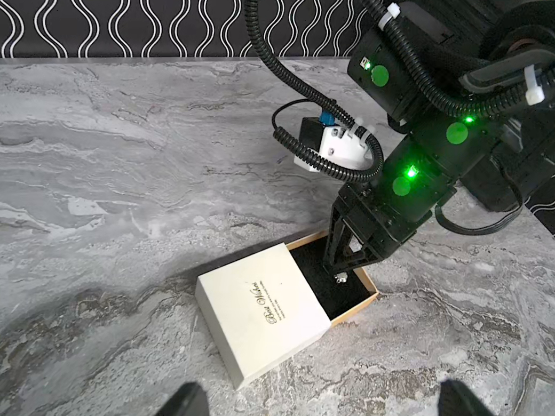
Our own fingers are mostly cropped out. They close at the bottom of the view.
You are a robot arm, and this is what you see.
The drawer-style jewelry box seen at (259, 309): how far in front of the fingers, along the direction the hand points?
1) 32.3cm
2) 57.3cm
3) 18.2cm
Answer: 3)
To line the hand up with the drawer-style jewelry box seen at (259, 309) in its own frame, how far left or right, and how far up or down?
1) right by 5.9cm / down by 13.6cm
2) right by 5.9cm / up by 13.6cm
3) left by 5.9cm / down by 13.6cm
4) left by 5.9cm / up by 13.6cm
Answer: 3)
